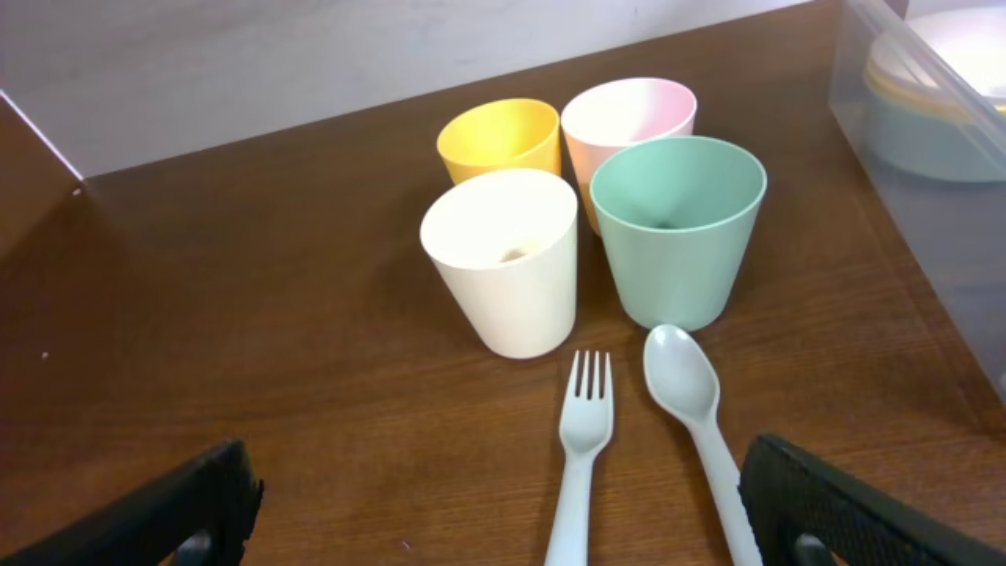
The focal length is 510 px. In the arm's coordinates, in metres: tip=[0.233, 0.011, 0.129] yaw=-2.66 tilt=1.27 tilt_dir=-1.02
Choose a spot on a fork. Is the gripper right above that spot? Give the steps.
Fork: at (588, 406)
Where the gripper would land: below the picture
Offset right in the picture ≈ 0.013 m
Offset up in the picture ≈ 0.097 m
Picture right, in the arm's axes = (cos(yaw), sin(yaw)) = (cos(-2.66), sin(-2.66)) = (-0.886, -0.463)
Picture up, in the arm's axes = (-sin(yaw), cos(yaw)) = (0.463, -0.886)
Move = offset right * picture right + offset up * picture up = 0.013 * (-0.886, -0.463) + 0.097 * (0.463, -0.886) = (0.033, -0.092) m
New position = tip + move = (0.233, 0.011) + (0.033, -0.092) = (0.266, -0.081) m
Length of the move = sqrt(0.033^2 + (-0.092)^2) = 0.098 m
Lined up (within 0.02 m)? 0.098 >= 0.02, so no
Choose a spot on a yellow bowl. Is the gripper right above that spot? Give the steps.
Yellow bowl: at (500, 135)
Where the gripper would land: below the picture
Offset right in the picture ≈ -0.021 m
Offset up in the picture ≈ 0.275 m
Picture right, in the arm's axes = (cos(yaw), sin(yaw)) = (cos(-2.66), sin(-2.66)) = (-0.886, -0.463)
Picture up, in the arm's axes = (-sin(yaw), cos(yaw)) = (0.463, -0.886)
Move = offset right * picture right + offset up * picture up = -0.021 * (-0.886, -0.463) + 0.275 * (0.463, -0.886) = (0.146, -0.234) m
New position = tip + move = (0.233, 0.011) + (0.146, -0.234) = (0.379, -0.223) m
Length of the move = sqrt(0.146^2 + (-0.234)^2) = 0.276 m
Lined up (within 0.02 m)? 0.276 >= 0.02, so no
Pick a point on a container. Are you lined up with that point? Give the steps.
Container: at (917, 77)
Where the gripper would land: below the picture
Offset right in the picture ≈ 0.191 m
Offset up in the picture ≈ 0.198 m
Picture right, in the arm's axes = (cos(yaw), sin(yaw)) = (cos(-2.66), sin(-2.66)) = (-0.886, -0.463)
Picture up, in the arm's axes = (-sin(yaw), cos(yaw)) = (0.463, -0.886)
Move = offset right * picture right + offset up * picture up = 0.191 * (-0.886, -0.463) + 0.198 * (0.463, -0.886) = (-0.078, -0.264) m
New position = tip + move = (0.233, 0.011) + (-0.078, -0.264) = (0.155, -0.253) m
Length of the move = sqrt((-0.078)^2 + (-0.264)^2) = 0.275 m
Lined up (within 0.02 m)? 0.275 >= 0.02, so no
